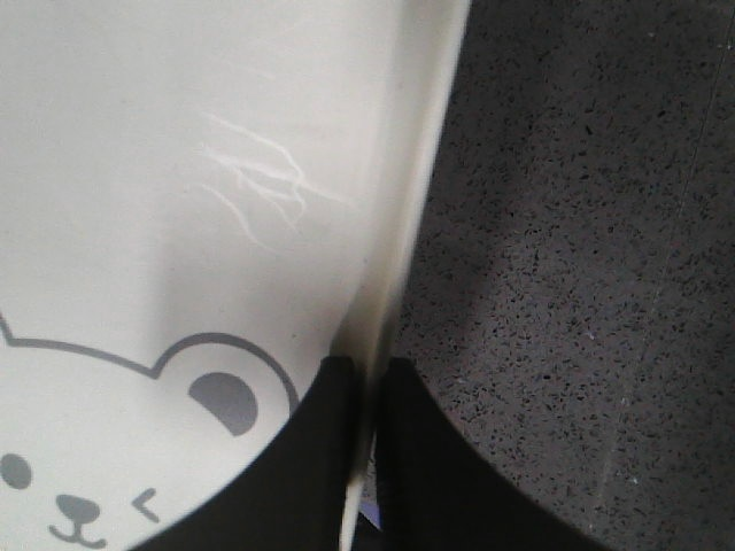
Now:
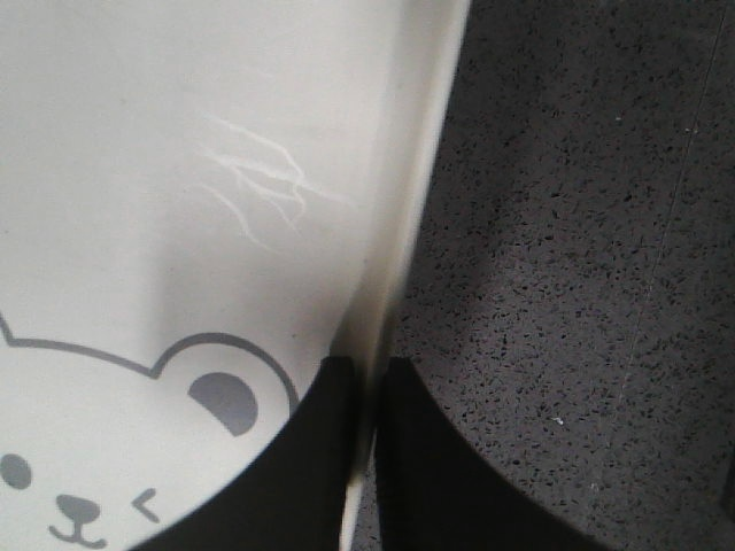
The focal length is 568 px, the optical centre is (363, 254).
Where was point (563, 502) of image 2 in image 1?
[593, 415]
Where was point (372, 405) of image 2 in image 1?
on the gripper
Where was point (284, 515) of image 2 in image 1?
on the gripper
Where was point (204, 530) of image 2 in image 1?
on the gripper
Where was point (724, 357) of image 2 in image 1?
out of view
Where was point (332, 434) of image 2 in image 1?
on the gripper
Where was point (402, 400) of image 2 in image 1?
on the gripper
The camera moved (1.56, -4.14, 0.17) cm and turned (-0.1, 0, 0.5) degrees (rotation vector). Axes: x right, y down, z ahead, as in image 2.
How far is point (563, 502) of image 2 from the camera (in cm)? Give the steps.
Same point in image 1: (593, 415)
Lens distortion: small
Without the rotation = (593, 415) rotated by (0.1, 0, -0.5) degrees = (594, 412)
Parallax in y = 412 - 502 = -90 px
Pixels from centre = 412 - 254 = 158 px
Depth = (focal length · move down - pixels from centre · move ahead) / parallax = (568 · (-4.14) - 158 · 0.17) / (-90) = (-2351.52 - 26.86) / (-90) = -2378.38 / (-90) = 26.4 cm
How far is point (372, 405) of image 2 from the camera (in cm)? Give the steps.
Same point in image 1: it moves with the camera, so can't triangulate
Estimated depth ≈ 11.5 cm
